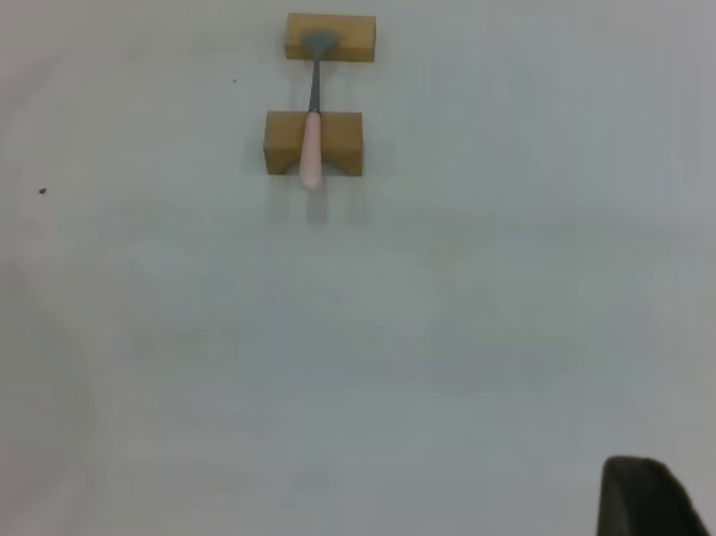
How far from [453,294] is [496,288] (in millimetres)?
27

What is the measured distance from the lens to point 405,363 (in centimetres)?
50.5

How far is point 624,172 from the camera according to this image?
0.574 m

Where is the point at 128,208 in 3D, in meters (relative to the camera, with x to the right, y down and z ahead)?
(-0.145, -0.037, 0.559)

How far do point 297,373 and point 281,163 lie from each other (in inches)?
5.55

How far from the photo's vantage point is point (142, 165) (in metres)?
0.576

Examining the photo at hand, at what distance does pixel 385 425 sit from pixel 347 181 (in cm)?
16.8

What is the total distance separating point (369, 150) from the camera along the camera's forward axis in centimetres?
58.3

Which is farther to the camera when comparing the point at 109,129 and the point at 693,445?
the point at 109,129

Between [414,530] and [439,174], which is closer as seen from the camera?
[414,530]

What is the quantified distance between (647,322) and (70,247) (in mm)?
350

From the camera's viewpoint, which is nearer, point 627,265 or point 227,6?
point 627,265

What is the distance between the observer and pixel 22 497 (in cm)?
46.6

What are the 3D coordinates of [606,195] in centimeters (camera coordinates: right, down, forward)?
(16.0, -4.6, 56.5)

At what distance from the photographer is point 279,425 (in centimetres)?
48.6

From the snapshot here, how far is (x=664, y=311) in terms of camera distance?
20.56 inches

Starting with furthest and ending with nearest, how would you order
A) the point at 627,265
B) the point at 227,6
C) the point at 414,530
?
the point at 227,6, the point at 627,265, the point at 414,530

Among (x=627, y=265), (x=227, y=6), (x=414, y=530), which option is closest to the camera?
(x=414, y=530)

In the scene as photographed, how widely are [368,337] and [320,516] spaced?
0.351 feet

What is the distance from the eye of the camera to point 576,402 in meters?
0.493

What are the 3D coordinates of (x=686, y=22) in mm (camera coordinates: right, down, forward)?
(238, -178, 642)

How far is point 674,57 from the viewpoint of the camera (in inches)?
24.61

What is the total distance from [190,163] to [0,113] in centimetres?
13.5
